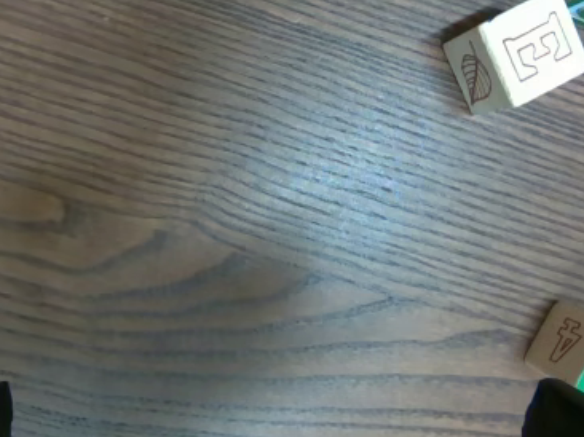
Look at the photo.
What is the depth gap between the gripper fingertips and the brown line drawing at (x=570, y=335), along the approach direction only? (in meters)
around 0.088 m
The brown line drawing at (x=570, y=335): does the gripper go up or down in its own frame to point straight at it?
down
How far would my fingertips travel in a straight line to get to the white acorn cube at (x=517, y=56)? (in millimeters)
around 149 mm
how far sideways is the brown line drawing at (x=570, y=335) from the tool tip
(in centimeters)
right by 12.4 cm
